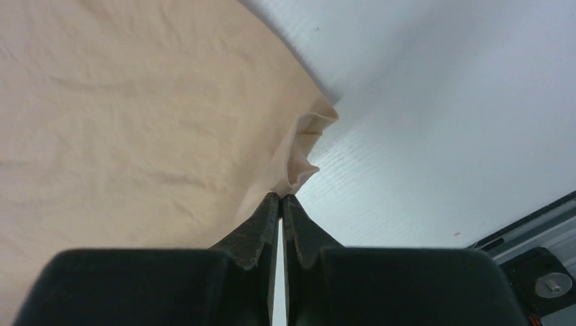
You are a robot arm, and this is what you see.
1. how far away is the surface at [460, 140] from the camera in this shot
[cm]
Depth: 22.4 centimeters.
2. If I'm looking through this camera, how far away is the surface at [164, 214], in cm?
28.5 centimeters.
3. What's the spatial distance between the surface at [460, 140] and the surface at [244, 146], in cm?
approx 17.0 centimeters
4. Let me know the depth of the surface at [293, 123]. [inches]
Around 9.1 inches.
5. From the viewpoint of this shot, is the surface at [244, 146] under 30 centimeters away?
Yes
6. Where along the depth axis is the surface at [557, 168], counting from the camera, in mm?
It's roughly 223 millimeters from the lens.
